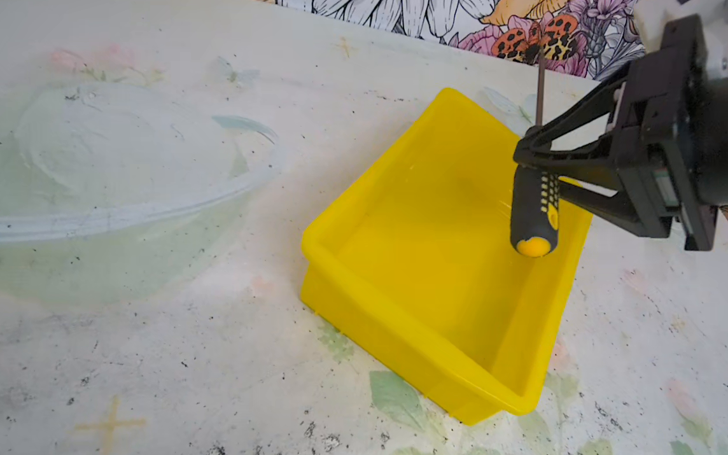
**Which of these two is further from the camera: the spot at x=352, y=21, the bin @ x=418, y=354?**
I'd go with the spot at x=352, y=21.

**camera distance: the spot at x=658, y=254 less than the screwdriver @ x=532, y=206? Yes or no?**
no

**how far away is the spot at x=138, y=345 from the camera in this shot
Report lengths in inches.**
Its depth is about 10.9 in.

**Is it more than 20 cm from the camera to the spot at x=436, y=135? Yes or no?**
yes

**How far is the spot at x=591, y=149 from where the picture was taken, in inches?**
8.4 in from the camera.

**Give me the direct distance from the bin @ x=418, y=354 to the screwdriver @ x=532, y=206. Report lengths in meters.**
Approximately 0.105 m.

